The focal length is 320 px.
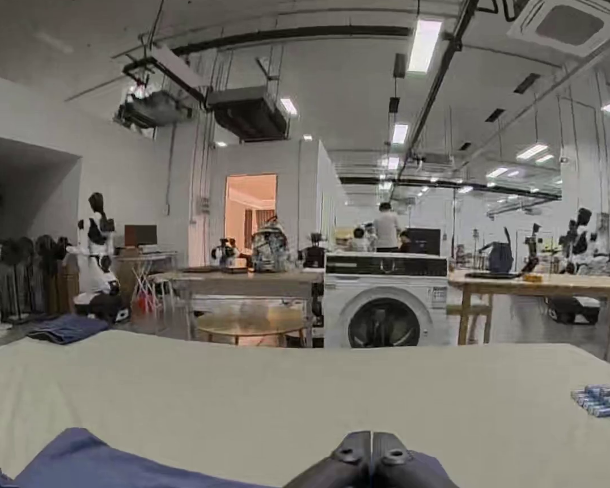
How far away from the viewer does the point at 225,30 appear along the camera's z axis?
513.9 cm

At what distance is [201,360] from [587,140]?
7.586 m

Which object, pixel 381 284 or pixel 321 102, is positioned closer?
pixel 381 284

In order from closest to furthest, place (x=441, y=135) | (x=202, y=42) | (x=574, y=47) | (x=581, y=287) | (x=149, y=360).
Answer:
(x=149, y=360), (x=581, y=287), (x=574, y=47), (x=202, y=42), (x=441, y=135)

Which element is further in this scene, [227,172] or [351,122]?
[351,122]

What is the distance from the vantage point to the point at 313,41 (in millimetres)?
6061

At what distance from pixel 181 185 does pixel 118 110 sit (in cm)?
206.6

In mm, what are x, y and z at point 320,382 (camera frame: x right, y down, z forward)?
(28, 326, 718)

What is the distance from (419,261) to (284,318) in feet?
3.136

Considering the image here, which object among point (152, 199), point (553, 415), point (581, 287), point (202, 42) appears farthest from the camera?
point (152, 199)

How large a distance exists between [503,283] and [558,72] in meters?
7.266

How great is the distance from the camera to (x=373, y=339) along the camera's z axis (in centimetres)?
151.9

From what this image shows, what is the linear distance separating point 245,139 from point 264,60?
78.20 inches

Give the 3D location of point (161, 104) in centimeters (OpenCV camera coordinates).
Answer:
(-267.4, -256.9, 532.8)

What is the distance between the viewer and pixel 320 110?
875.0cm

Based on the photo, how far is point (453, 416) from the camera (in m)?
0.504

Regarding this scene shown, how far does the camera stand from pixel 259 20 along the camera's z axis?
4.823 metres

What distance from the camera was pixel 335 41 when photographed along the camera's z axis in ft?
19.640

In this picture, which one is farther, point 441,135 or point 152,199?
point 441,135

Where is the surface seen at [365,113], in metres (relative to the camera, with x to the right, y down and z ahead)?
(1.554, -3.673, 8.508)

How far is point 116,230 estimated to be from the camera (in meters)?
5.195

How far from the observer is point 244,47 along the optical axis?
20.101ft

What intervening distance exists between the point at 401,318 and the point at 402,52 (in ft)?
22.138
